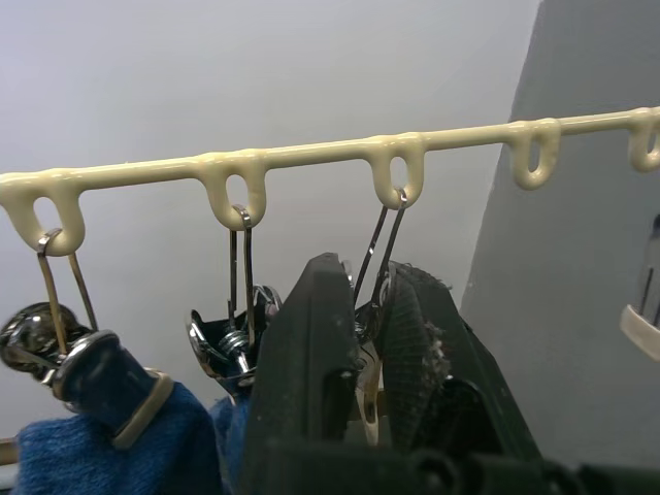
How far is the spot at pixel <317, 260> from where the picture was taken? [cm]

I'd estimate 10.8 cm.

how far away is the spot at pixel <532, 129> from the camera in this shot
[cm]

Depth: 12.1 cm.

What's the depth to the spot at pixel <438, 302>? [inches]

Roughly 3.1 in.

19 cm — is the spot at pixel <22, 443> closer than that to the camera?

yep

